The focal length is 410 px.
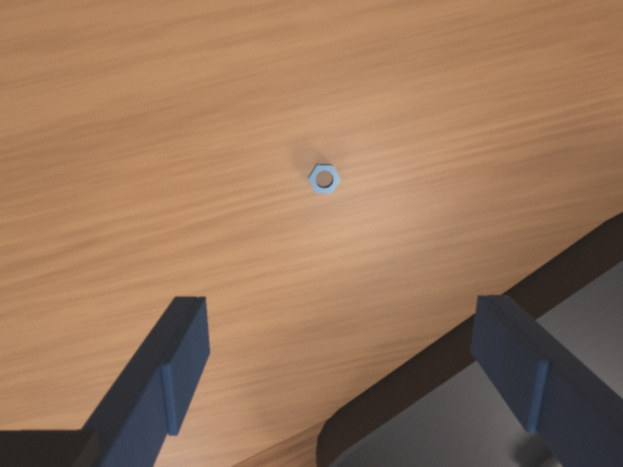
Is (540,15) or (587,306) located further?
(587,306)

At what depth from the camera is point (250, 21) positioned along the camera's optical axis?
0.174 metres

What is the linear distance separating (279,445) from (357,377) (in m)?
0.062

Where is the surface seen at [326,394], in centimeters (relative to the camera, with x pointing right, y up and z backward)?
(0.8, -8.9, -22.4)

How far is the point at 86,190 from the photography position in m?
0.191

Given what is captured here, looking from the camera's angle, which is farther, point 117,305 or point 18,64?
point 117,305

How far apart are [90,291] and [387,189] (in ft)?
0.514

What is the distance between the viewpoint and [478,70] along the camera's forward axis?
18.2 cm

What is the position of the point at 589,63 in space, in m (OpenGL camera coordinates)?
(0.125, 0.076, -0.182)

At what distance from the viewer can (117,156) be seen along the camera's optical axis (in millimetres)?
187

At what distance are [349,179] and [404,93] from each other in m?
0.045

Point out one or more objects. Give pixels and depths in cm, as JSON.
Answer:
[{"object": "nut", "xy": [329, 187], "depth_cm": 18.7}]

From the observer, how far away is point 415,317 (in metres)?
0.213

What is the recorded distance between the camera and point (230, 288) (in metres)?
0.206

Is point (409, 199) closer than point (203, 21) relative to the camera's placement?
No

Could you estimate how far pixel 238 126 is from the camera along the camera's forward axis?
18.5cm

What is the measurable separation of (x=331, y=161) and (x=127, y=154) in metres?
0.095

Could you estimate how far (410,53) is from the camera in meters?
0.179
